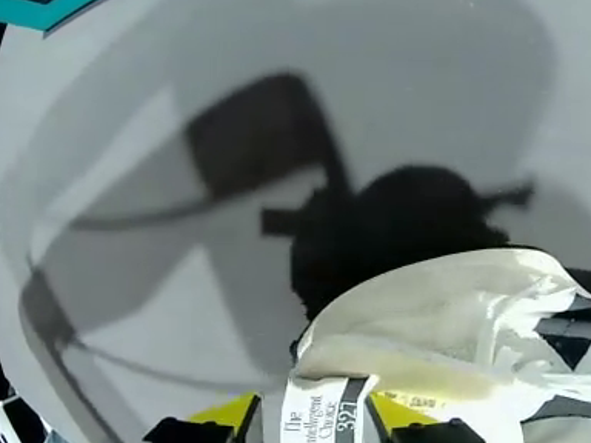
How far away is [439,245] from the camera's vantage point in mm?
160

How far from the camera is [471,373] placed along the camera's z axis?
98 millimetres

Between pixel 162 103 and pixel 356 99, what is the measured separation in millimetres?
137

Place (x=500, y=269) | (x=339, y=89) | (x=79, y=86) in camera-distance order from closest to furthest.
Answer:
(x=500, y=269) < (x=339, y=89) < (x=79, y=86)

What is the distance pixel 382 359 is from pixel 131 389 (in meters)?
0.266

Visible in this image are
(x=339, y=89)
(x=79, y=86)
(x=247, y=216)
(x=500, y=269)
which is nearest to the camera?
(x=500, y=269)

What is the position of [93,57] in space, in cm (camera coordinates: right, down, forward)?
(-19.7, -16.8, 24.3)

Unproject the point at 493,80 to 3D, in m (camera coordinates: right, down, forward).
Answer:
(0.104, -0.083, 0.143)

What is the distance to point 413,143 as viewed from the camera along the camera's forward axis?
16.2 centimetres

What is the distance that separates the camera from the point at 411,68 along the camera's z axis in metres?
0.158

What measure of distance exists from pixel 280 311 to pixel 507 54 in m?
0.206

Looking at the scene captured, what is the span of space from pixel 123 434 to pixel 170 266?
0.238 meters

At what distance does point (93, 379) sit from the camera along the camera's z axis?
0.281 meters

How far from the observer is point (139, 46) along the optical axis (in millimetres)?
221

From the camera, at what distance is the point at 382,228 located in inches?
6.70

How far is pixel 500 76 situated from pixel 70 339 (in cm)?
44.7

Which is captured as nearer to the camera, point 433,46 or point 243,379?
point 433,46

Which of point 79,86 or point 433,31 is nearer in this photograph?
point 433,31

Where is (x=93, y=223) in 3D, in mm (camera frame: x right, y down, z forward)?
(-179, -6, 250)

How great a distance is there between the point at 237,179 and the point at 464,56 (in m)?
0.151

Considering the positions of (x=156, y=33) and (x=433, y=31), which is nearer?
(x=433, y=31)

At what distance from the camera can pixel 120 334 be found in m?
0.250

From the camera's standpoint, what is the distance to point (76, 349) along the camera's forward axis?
0.939 feet
